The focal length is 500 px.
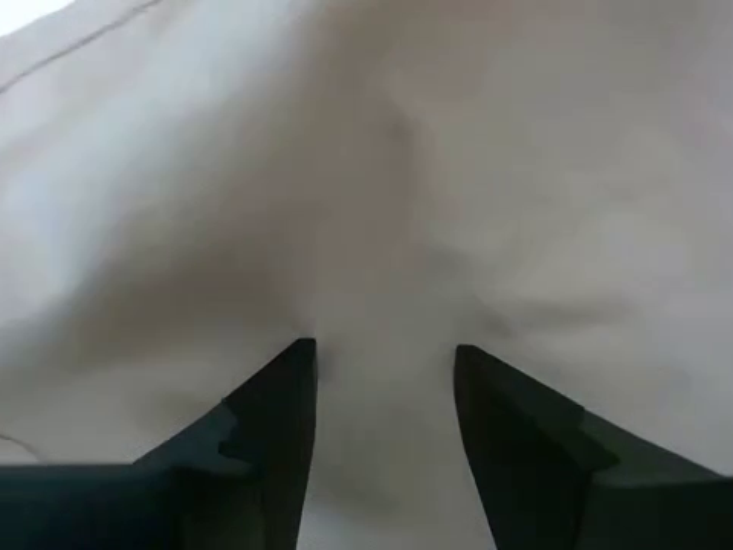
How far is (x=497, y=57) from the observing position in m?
0.128

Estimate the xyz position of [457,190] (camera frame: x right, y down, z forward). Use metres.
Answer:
(0.022, -0.021, 0.121)

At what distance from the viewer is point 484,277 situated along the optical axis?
0.388 ft

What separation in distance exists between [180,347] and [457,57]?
3.94 inches

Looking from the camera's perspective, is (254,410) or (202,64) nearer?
(254,410)

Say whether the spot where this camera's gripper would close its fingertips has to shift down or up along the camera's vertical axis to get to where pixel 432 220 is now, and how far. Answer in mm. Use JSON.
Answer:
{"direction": "up", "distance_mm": 32}

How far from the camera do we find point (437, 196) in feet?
0.395

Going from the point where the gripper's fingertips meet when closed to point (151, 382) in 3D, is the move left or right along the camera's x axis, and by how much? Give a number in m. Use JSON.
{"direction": "left", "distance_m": 0.056}

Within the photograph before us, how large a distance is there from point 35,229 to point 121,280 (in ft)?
0.080

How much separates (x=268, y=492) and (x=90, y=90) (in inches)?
4.38

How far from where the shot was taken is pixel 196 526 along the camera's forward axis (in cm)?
3.7

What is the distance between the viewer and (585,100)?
12.9cm

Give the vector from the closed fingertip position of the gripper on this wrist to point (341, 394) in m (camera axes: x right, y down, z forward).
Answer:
(-0.011, 0.009, 0.006)

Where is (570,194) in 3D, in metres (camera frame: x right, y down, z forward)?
(0.051, -0.020, 0.125)

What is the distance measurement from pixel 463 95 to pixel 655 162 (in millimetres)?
51

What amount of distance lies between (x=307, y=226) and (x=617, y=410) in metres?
0.085

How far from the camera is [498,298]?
0.119 m

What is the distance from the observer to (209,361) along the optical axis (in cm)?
11.5

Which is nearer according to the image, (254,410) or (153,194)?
(254,410)

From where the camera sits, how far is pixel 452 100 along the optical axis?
0.414 ft

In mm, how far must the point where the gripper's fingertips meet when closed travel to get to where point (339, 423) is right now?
20

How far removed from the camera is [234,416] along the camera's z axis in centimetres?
6.8

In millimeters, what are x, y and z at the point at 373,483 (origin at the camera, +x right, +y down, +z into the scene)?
(1, 48, 114)
